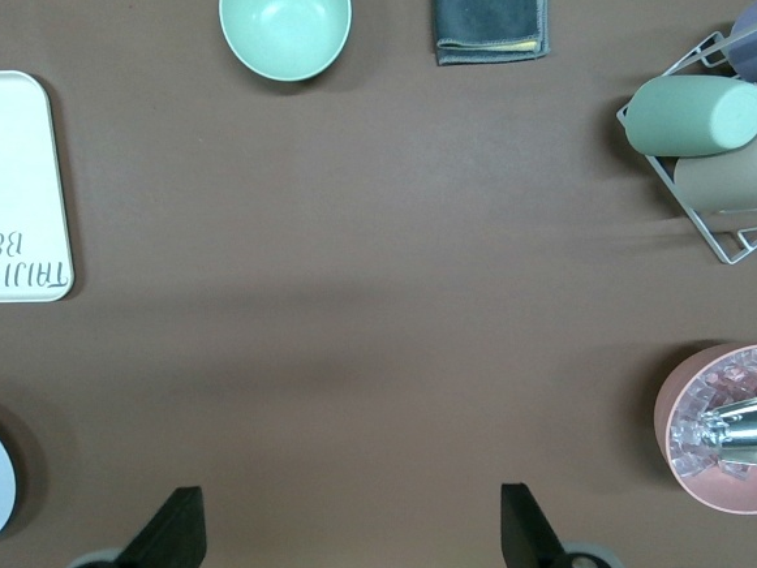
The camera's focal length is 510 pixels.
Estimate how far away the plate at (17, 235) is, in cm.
59.7
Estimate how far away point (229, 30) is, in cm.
51.5
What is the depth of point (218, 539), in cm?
67.8
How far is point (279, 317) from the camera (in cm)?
61.9
